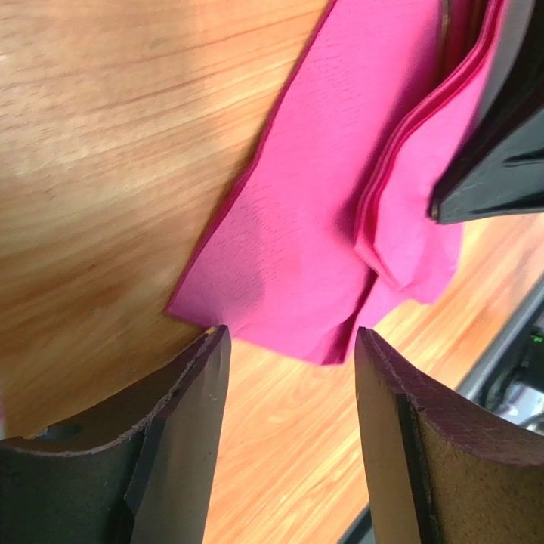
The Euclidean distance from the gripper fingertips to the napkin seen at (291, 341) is 36 millimeters.
